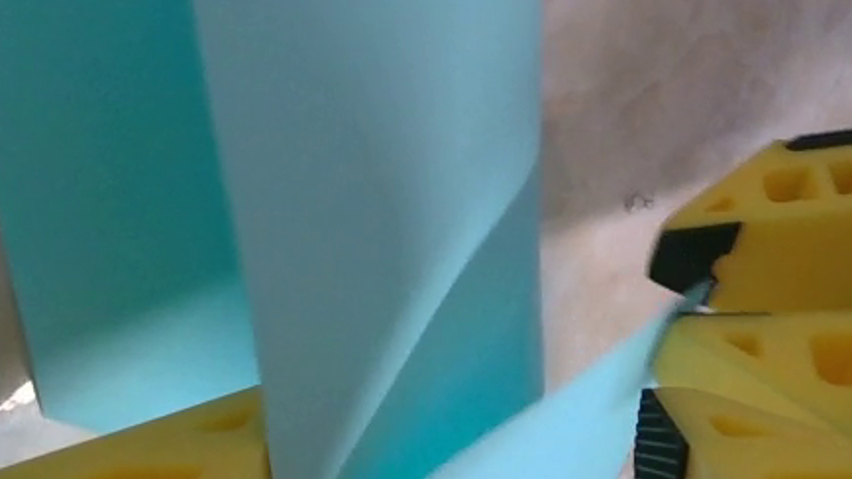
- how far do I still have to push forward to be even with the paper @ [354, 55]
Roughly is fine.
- 4 cm
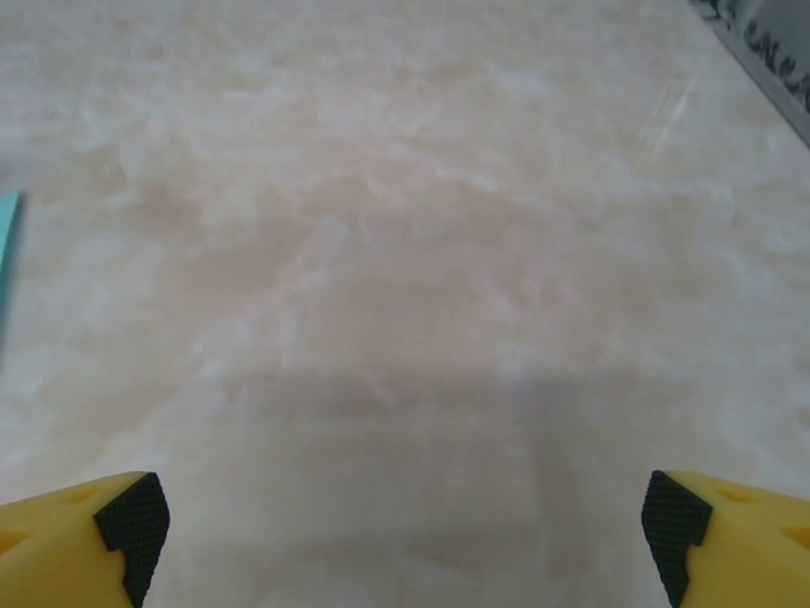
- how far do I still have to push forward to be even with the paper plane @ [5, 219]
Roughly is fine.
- 15 cm
